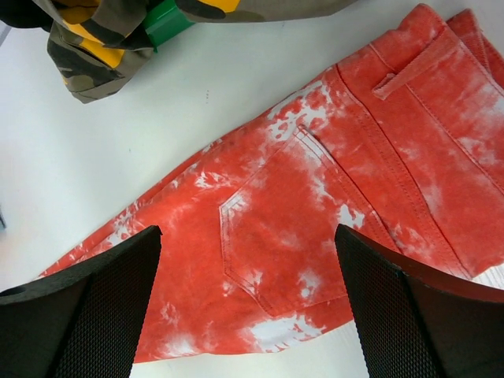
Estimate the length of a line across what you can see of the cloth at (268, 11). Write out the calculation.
Real span ≈ 11.5 cm
Endpoints: (183, 11), (336, 11)
Span in the image = 336 − 183 = 153 px
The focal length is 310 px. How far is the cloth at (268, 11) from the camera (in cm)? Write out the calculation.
Distance = focal length × real span ÷ span in the image = 310 × 11.5 ÷ 153 = 23.3 cm
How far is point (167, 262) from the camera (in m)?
0.375
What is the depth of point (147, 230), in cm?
13.9
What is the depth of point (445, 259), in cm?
22.2
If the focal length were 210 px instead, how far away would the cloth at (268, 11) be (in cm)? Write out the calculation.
Distance = focal length × real span ÷ span in the image = 210 × 11.5 ÷ 153 = 15.8 cm
